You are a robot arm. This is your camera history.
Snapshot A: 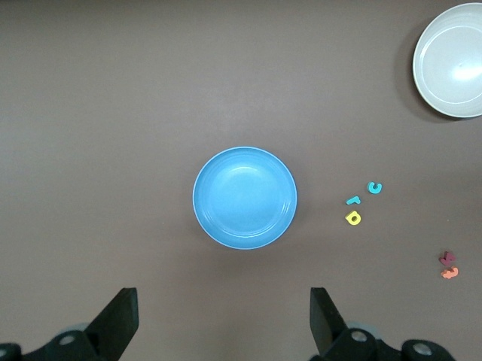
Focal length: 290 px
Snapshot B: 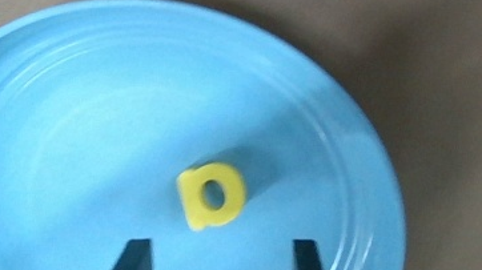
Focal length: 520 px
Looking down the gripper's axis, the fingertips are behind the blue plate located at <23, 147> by 4.7cm.
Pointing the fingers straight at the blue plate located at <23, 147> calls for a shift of 8.3cm to the left and 2.8cm up.
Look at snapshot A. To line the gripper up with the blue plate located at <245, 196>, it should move 1.5cm to the right and 0.2cm up.
